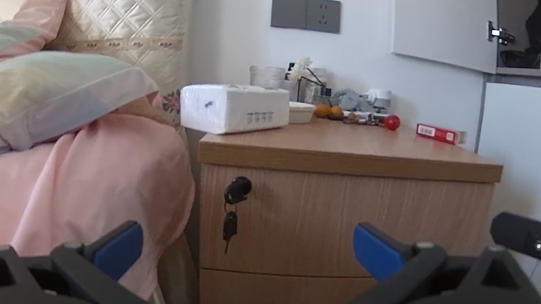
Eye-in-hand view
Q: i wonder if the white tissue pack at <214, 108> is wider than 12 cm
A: No.
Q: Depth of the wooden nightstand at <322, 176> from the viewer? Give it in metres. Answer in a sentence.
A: Measured from the camera, the wooden nightstand at <322, 176> is 0.367 m away.
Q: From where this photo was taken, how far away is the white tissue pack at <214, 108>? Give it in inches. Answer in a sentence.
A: The depth of the white tissue pack at <214, 108> is 15.7 in.
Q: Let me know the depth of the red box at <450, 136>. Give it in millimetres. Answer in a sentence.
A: Relative to the camera, the red box at <450, 136> sits at a depth of 480 mm.
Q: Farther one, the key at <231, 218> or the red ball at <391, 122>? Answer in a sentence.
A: Of the key at <231, 218> and the red ball at <391, 122>, the one with the larger depth is the red ball.
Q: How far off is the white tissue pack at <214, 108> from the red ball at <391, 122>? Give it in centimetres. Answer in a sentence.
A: The Euclidean distance from the red ball at <391, 122> to the white tissue pack at <214, 108> measures 35.7 cm.
